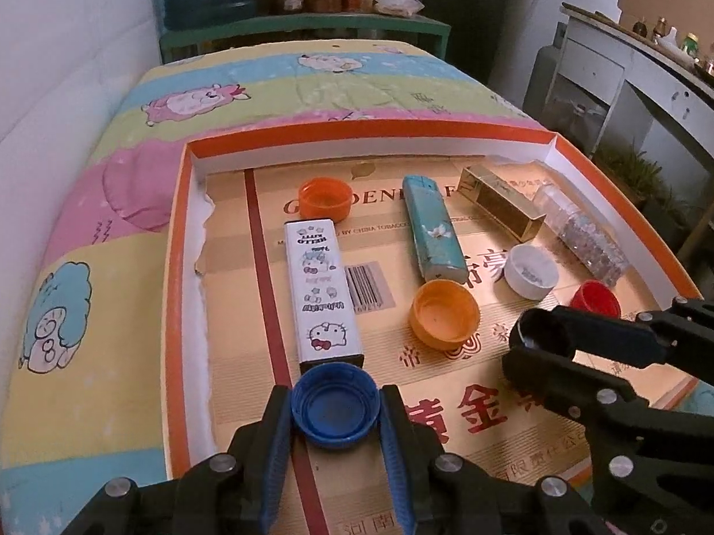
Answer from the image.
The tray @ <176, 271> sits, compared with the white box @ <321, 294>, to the left in the photo.
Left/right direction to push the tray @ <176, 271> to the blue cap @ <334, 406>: right.
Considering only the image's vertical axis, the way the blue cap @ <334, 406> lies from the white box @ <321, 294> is down.
